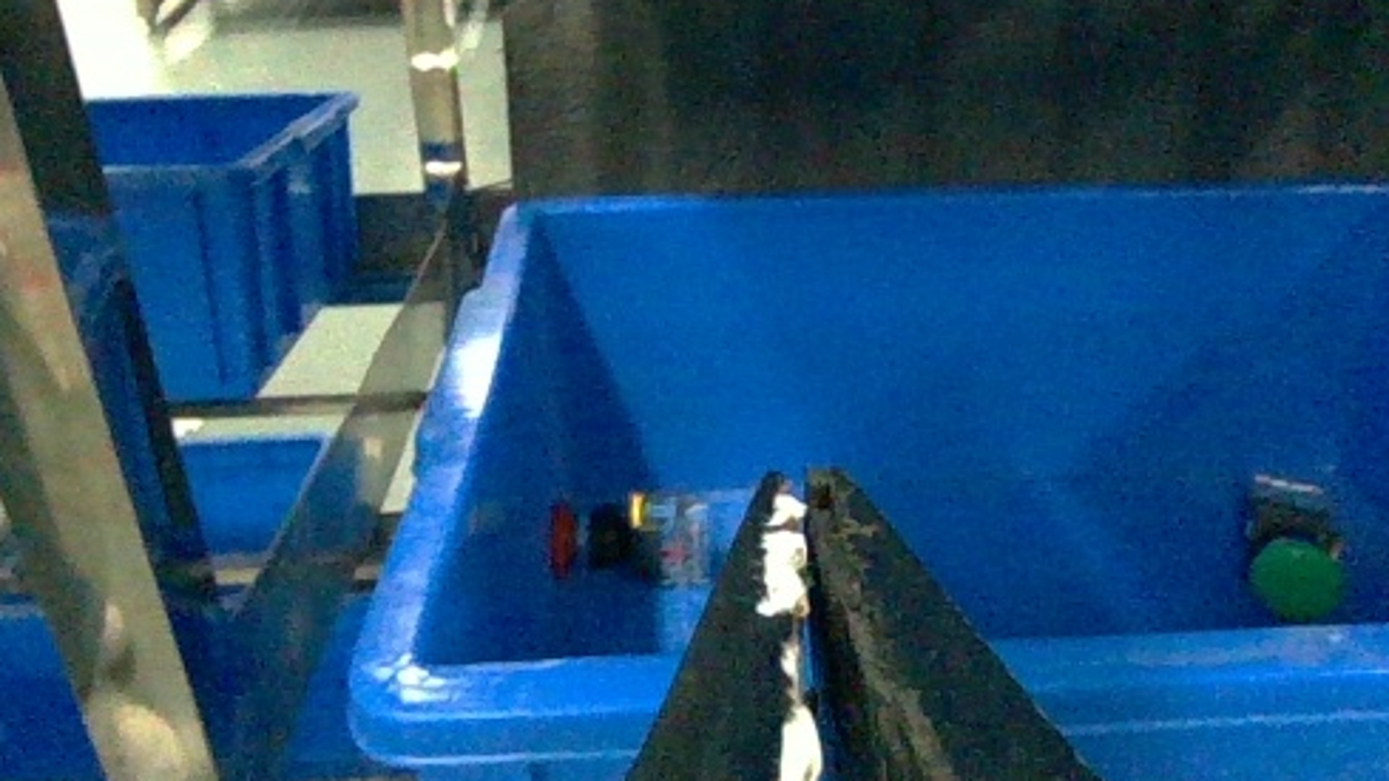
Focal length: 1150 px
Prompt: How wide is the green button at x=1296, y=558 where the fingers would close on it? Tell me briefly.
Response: Approximately 0.039 metres.

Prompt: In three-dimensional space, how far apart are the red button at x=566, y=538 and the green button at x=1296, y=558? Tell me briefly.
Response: It's about 0.332 metres.

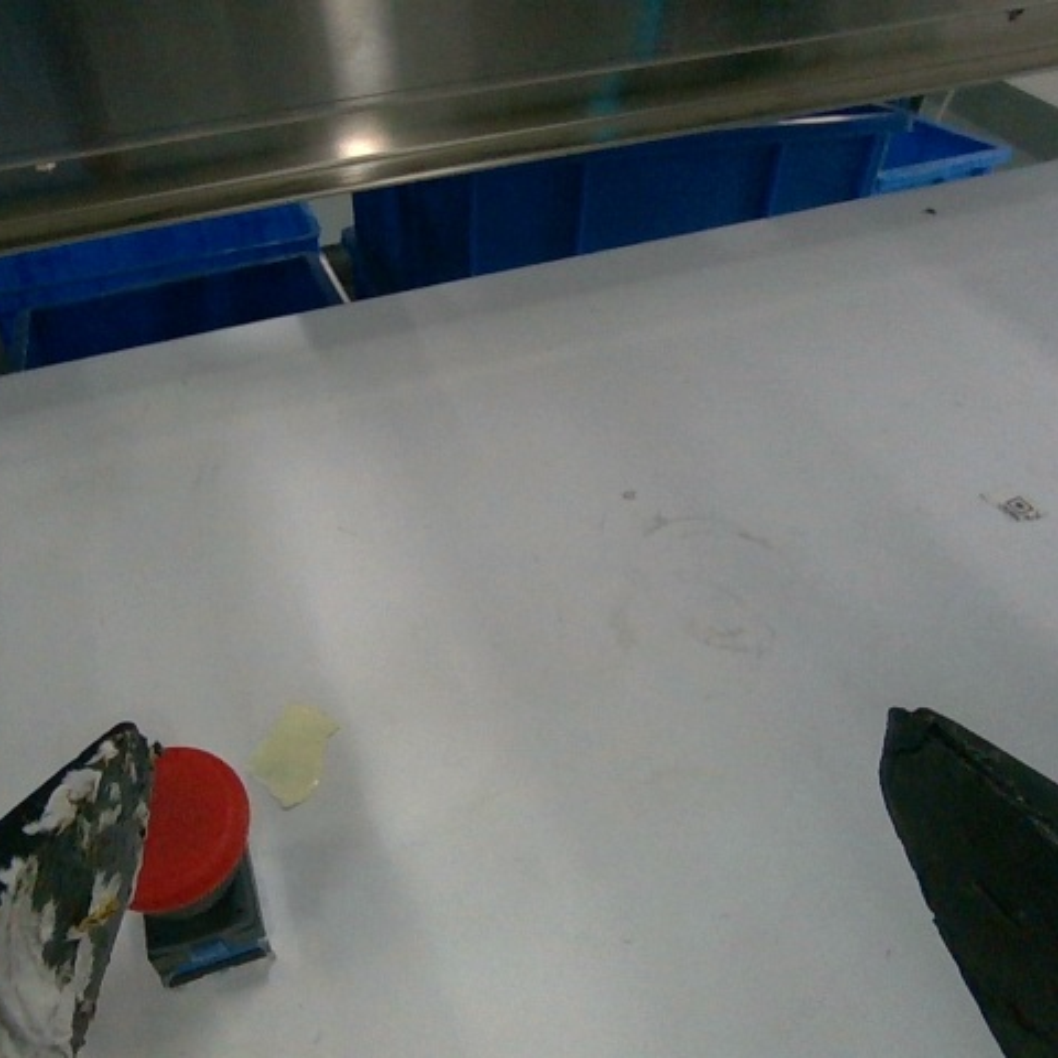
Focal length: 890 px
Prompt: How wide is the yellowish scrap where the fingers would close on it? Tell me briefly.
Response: Approximately 0.023 metres.

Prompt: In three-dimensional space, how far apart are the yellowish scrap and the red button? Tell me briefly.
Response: It's about 0.092 metres.

